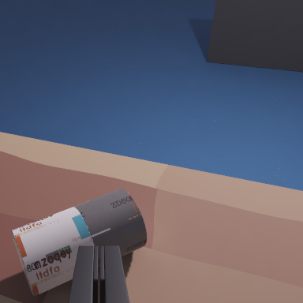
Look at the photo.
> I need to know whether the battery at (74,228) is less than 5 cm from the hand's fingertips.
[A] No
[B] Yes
B
